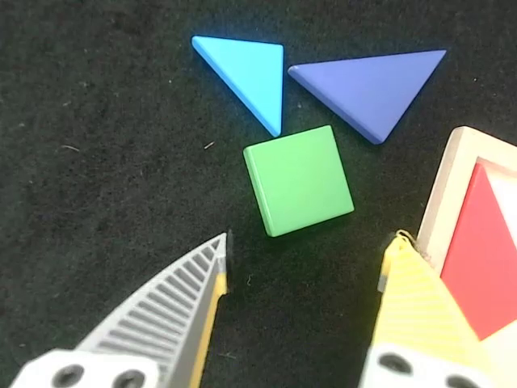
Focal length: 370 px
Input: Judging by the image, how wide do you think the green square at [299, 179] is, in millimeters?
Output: About 35 mm
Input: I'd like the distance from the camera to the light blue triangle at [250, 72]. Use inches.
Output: About 5.4 in
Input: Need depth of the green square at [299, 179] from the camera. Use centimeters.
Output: About 13.9 cm
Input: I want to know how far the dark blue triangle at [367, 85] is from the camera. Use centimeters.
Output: About 14.4 cm
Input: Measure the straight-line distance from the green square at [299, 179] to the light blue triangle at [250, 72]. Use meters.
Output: About 0.044 m
